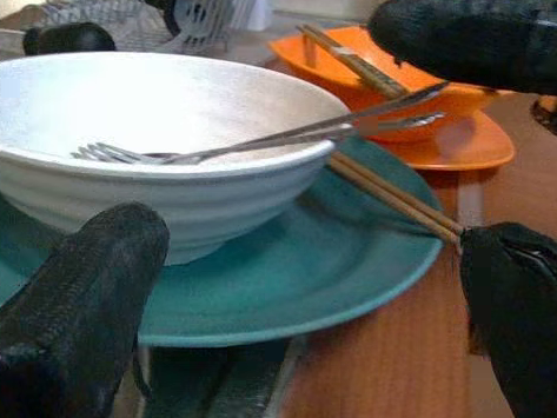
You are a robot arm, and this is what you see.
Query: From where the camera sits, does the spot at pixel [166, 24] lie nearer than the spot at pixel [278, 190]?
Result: No.
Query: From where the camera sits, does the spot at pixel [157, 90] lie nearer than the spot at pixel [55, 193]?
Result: No.
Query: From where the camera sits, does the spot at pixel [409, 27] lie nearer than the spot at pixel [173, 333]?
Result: No.
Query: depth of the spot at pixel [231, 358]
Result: Somewhere near 17.2 cm.
